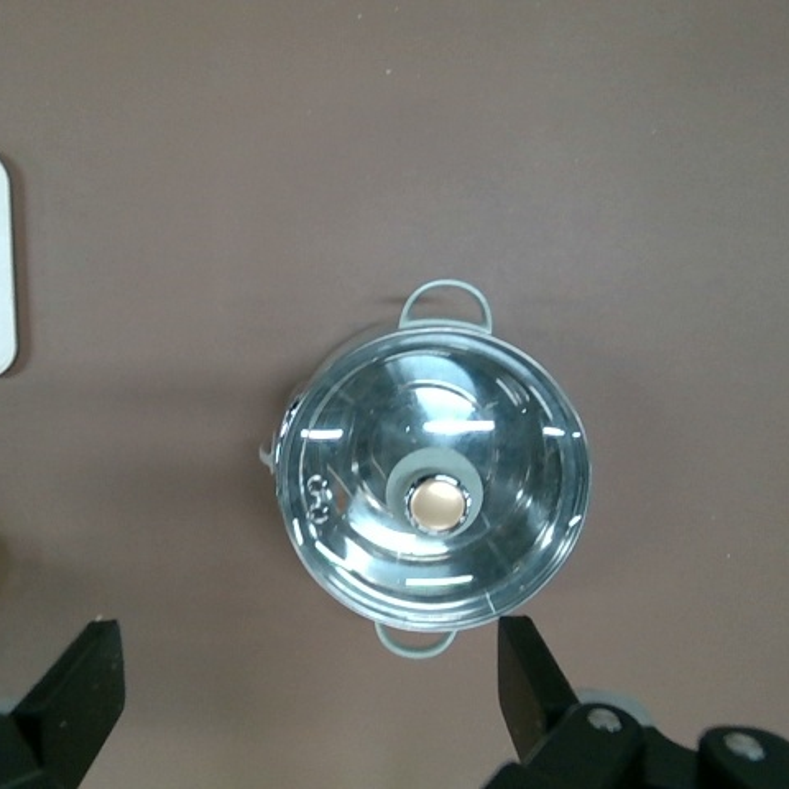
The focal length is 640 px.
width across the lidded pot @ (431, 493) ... 24.1 cm.
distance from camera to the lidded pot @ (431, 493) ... 44.1 cm.
